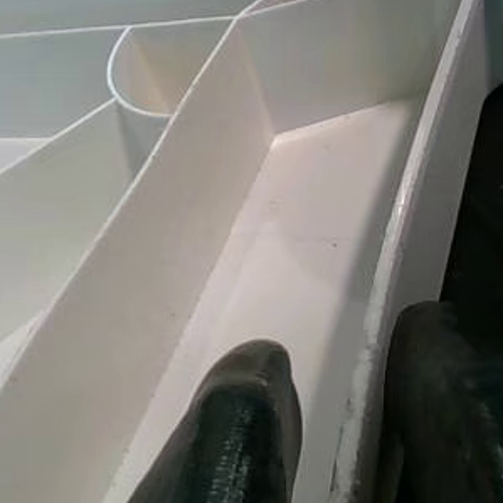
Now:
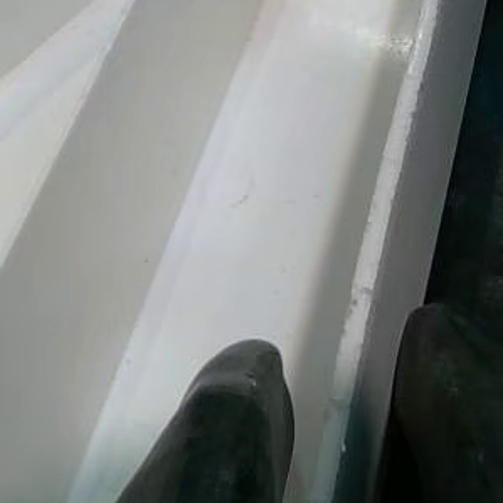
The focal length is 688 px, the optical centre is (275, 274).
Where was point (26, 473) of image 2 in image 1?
out of view
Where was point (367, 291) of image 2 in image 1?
moved
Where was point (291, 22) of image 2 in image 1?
hidden
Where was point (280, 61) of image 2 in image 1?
hidden
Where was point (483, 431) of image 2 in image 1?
on the gripper
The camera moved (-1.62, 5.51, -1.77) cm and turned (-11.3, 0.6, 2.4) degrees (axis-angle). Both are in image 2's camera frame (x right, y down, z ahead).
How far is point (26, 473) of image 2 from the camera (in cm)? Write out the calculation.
In image 1: out of view, so can't triangulate
Estimated depth ≈ 12.1 cm
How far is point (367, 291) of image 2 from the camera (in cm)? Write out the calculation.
In image 1: it moved, so can't triangulate
Estimated depth ≈ 9.3 cm
